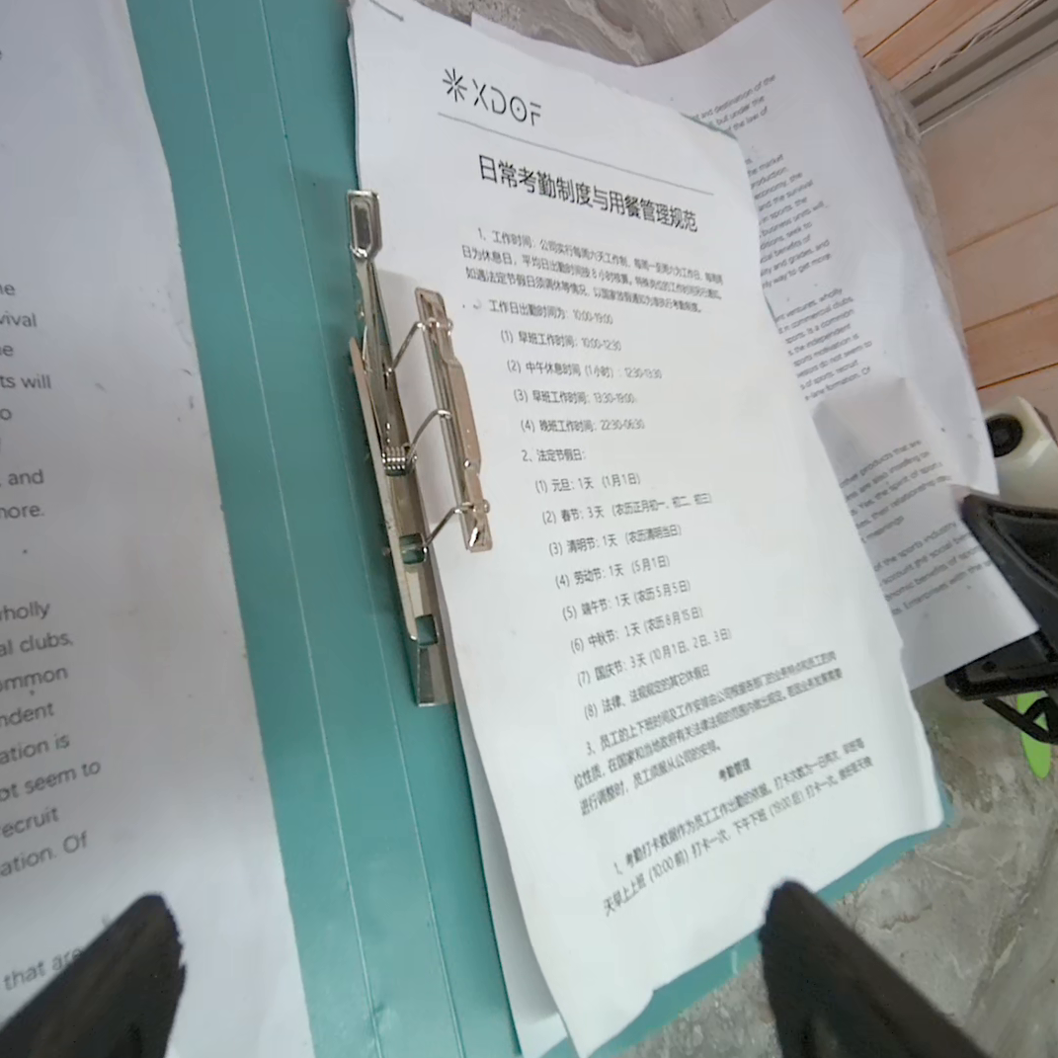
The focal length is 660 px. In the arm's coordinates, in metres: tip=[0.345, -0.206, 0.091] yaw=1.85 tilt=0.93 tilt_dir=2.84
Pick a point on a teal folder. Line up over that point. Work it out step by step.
Teal folder: at (241, 43)
Going straight down, the gripper lands at: (266, 853)
Gap right in the image: about -0.025 m
Gap up in the image: about 0.201 m
Image right, in the arm's axes = (cos(yaw), sin(yaw)) = (cos(1.85), sin(1.85)) = (-0.276, 0.961)
Image up, in the arm's axes = (-sin(yaw), cos(yaw)) = (-0.961, -0.276)
Move = gap right * image right + gap up * image up = -0.025 * (-0.276, 0.961) + 0.201 * (-0.961, -0.276) = (-0.186, -0.080) m
Target = tip + move = (0.345, -0.206) + (-0.186, -0.080) = (0.159, -0.286) m
Length of the move = sqrt((-0.186)^2 + (-0.080)^2) = 0.202 m
Lined up already (within 0.02 m)? 0.202 >= 0.02, so no
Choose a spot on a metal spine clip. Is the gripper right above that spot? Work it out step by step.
Metal spine clip: at (372, 361)
Going straight down, the gripper lands at: (266, 853)
Gap right in the image: about 0.018 m
Gap up in the image: about 0.120 m
Image right, in the arm's axes = (cos(yaw), sin(yaw)) = (cos(1.85), sin(1.85)) = (-0.276, 0.961)
Image up, in the arm's axes = (-sin(yaw), cos(yaw)) = (-0.961, -0.276)
Move = gap right * image right + gap up * image up = 0.018 * (-0.276, 0.961) + 0.120 * (-0.961, -0.276) = (-0.120, -0.016) m
Target = tip + move = (0.345, -0.206) + (-0.120, -0.016) = (0.225, -0.222) m
Length of the move = sqrt((-0.120)^2 + (-0.016)^2) = 0.121 m
Lined up (within 0.02 m)? 0.121 >= 0.02, so no
